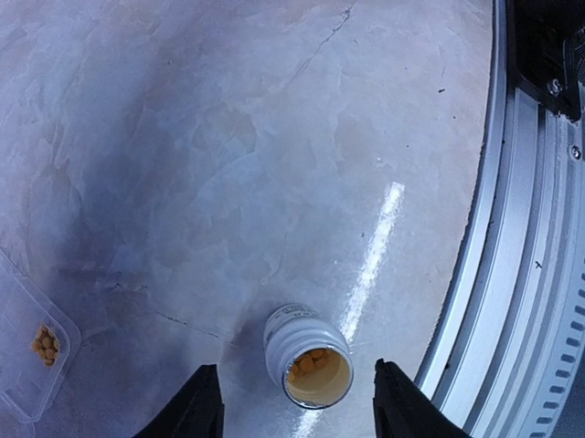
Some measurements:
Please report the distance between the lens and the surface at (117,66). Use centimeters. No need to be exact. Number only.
14

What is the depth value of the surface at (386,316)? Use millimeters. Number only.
139

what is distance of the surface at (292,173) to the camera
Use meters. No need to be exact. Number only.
0.14

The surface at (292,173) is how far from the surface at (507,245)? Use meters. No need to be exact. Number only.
0.12

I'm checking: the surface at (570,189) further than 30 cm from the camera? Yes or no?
No

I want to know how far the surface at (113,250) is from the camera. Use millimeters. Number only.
133

